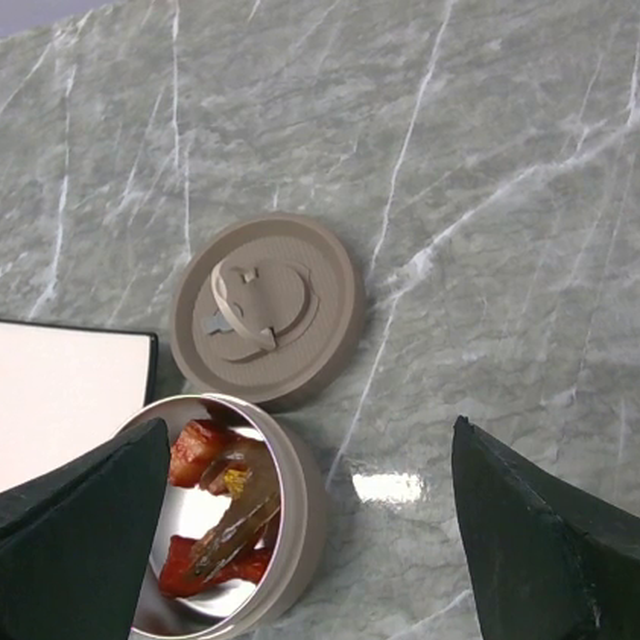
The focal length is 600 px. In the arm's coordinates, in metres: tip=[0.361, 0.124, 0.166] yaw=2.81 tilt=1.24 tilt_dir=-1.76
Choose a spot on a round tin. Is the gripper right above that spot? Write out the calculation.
Round tin: pixel (301, 525)
Where the gripper would land: (437, 500)
Gap right in the image: about -0.053 m
Gap up in the image: about -0.013 m
Image right, in the arm's axes = (cos(yaw), sin(yaw)) = (cos(2.81), sin(2.81)) = (-0.946, 0.326)
Image up, in the arm's axes = (-sin(yaw), cos(yaw)) = (-0.326, -0.946)
Move = gap right * image right + gap up * image up = -0.053 * (-0.946, 0.326) + (-0.013) * (-0.326, -0.946) = (0.054, -0.005) m
New position = tip + move = (0.361, 0.124) + (0.054, -0.005) = (0.415, 0.119) m
Length of the move = sqrt(0.054^2 + (-0.005)^2) = 0.054 m
Lined up (within 0.02 m)? 0.054 >= 0.02, so no
